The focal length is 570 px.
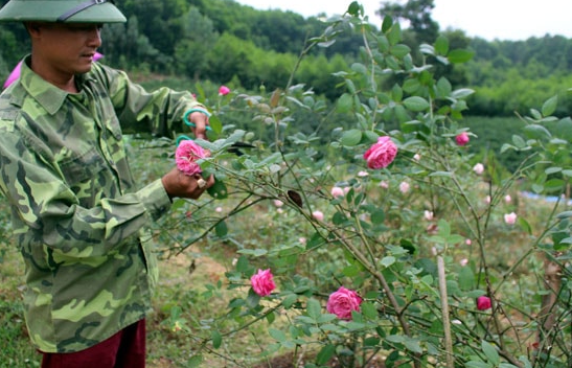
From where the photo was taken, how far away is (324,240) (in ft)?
5.24

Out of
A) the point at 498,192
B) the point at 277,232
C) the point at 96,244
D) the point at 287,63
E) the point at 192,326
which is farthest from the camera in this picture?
the point at 287,63

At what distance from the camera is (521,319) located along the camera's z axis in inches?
138

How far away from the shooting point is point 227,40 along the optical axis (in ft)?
46.8

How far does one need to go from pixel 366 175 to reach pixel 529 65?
22.9 metres

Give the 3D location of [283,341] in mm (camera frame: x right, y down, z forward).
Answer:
(-6, 398, 1442)

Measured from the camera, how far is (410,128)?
1956mm

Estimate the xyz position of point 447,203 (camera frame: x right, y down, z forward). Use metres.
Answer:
(1.15, 0.14, 4.09)

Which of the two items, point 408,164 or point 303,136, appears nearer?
point 303,136

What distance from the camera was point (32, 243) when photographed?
1458 millimetres

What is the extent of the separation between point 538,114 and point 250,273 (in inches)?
42.7

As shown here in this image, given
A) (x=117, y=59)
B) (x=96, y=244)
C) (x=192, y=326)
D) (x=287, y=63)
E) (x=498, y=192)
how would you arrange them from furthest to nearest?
(x=287, y=63), (x=117, y=59), (x=192, y=326), (x=498, y=192), (x=96, y=244)

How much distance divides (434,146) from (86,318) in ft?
4.69

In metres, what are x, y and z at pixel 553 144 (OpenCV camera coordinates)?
(0.92, -0.13, 1.95)

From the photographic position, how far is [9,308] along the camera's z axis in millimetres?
2812

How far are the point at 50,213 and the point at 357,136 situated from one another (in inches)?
32.8

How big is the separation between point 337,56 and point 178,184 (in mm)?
10287

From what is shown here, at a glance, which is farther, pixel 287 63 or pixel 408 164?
pixel 287 63

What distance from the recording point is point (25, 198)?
132cm

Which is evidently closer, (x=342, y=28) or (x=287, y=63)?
(x=342, y=28)

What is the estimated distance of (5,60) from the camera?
422 cm

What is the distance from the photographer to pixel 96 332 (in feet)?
5.16

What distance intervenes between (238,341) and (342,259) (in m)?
0.73
